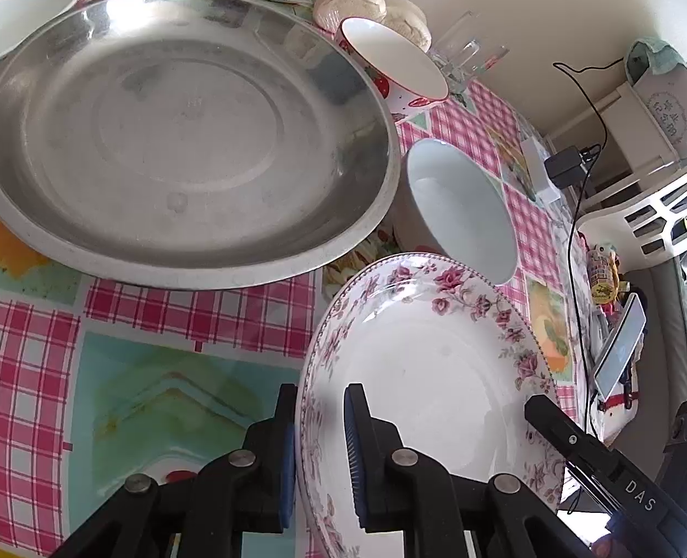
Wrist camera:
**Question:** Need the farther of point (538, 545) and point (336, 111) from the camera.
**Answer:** point (336, 111)

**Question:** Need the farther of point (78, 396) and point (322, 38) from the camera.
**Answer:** point (322, 38)

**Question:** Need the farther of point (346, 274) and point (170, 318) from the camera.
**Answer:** point (346, 274)

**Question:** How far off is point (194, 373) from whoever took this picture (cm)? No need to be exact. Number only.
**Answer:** 14

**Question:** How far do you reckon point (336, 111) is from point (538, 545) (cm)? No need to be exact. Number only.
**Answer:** 24

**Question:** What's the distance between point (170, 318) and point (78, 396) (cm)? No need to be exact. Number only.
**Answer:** 6

